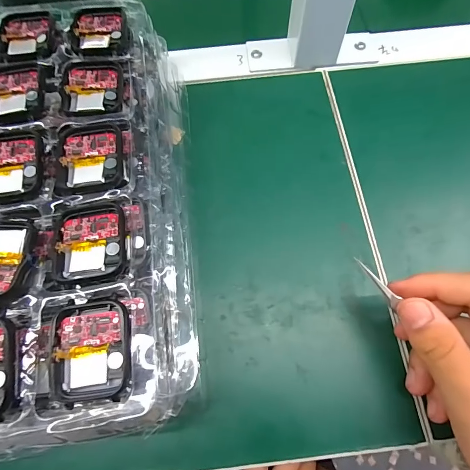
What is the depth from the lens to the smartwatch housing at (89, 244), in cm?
17.9
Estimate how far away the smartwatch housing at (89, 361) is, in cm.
15.8
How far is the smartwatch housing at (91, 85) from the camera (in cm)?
21.9
